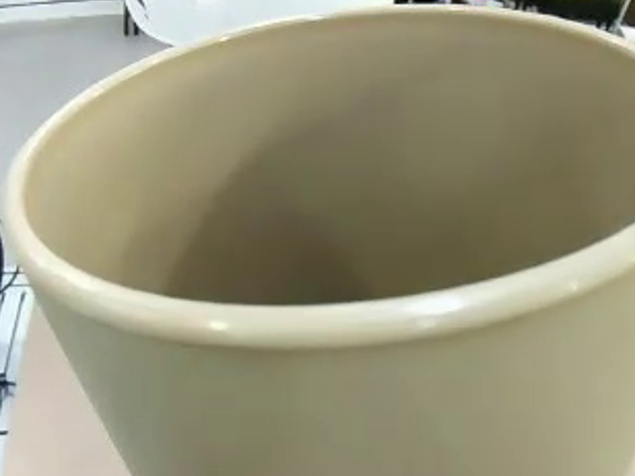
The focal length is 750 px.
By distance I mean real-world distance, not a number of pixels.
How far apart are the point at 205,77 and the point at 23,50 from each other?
390.0 centimetres

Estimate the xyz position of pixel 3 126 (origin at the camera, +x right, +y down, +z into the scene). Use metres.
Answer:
(-1.305, -0.474, 2.910)

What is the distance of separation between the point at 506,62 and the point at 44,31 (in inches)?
164.09

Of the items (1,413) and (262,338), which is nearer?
(262,338)

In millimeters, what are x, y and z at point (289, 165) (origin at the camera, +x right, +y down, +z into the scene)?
(-5, -12, 126)

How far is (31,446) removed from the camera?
59.6 centimetres

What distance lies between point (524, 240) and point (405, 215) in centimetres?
2.2

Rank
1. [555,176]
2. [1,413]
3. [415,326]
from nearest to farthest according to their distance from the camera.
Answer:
1. [415,326]
2. [555,176]
3. [1,413]

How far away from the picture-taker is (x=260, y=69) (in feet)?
0.384

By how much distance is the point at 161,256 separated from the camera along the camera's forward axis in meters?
0.117

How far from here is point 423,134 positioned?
0.123m

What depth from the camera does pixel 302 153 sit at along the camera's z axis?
0.410 ft

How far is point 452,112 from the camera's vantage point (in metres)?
0.119

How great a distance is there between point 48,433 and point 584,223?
1.954 feet

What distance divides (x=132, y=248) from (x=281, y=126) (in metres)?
0.031

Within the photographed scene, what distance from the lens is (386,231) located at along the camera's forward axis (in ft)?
0.435

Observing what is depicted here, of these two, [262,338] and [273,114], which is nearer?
[262,338]

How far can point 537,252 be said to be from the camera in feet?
0.392

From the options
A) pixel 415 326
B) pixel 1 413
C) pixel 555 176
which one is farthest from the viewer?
pixel 1 413

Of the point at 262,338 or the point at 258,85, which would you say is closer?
the point at 262,338

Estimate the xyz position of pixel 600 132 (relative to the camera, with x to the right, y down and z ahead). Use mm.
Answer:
(40, -16, 101)

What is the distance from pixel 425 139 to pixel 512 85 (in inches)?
0.71

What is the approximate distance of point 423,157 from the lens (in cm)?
12.5
